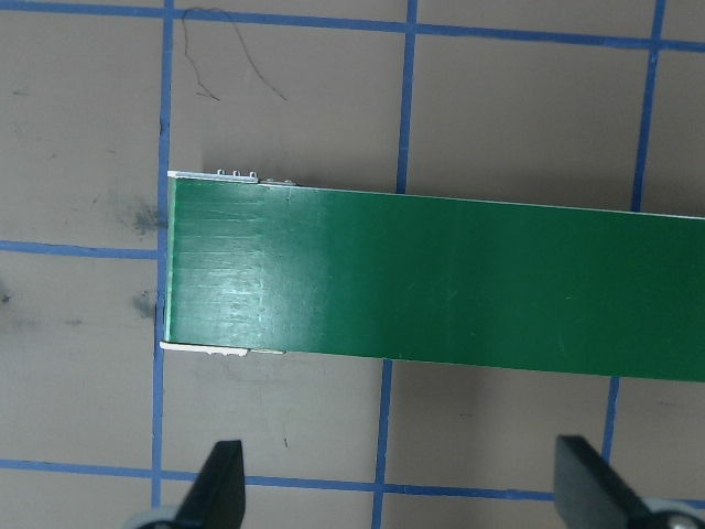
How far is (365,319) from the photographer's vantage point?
1.520 ft

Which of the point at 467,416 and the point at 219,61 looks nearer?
the point at 219,61

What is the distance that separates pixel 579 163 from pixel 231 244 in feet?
1.164

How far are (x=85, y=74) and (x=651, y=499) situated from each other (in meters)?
0.745

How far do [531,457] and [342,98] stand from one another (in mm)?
428

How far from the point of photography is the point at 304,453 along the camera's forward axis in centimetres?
54.7

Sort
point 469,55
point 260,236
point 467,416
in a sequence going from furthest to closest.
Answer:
point 467,416 → point 469,55 → point 260,236

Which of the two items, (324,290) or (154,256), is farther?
(154,256)

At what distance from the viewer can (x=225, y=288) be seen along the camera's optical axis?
1.513 ft

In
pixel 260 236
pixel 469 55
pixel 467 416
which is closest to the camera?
pixel 260 236

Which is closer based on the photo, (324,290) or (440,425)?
(324,290)

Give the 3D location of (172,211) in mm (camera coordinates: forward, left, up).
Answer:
(454, 166, 45)

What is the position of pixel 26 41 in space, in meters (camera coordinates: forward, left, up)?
(0.508, 0.334, 0.222)

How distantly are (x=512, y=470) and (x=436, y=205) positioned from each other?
305 millimetres

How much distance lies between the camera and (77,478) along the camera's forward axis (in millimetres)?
550

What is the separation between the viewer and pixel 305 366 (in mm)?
538

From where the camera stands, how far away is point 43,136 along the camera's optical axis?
0.517 metres

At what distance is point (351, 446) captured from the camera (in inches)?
21.50

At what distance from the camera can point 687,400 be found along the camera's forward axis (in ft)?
1.775

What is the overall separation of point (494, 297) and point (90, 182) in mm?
417

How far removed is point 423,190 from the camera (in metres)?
0.521

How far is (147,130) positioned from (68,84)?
0.297 ft

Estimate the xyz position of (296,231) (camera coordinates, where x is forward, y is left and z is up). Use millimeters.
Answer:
(457, 56, 26)
